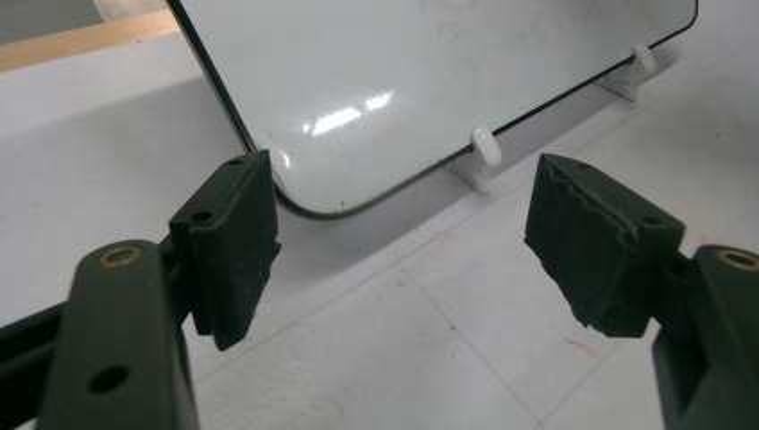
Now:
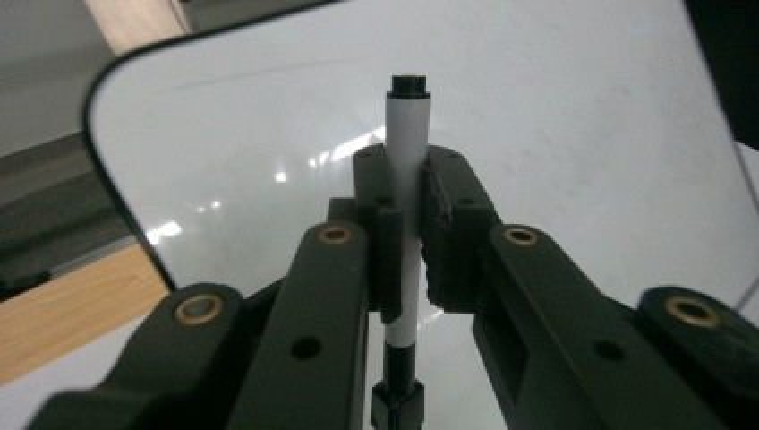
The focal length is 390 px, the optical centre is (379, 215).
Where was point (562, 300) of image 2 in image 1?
on the gripper
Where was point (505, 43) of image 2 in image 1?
out of view
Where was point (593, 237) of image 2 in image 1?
out of view
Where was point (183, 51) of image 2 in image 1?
out of view
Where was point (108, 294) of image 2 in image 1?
[33, 58]
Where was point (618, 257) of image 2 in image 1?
out of view
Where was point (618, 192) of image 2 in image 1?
out of view
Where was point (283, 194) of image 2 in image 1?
out of view
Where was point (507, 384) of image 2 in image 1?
on the gripper
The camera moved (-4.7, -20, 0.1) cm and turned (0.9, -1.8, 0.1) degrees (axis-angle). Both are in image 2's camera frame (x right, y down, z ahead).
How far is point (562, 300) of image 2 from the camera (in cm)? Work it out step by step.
Same point in image 1: it moves with the camera, so can't triangulate
Depth ~ 6.2 cm
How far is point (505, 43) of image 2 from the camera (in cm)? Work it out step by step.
Same point in image 1: out of view, so can't triangulate
Depth ~ 22.0 cm
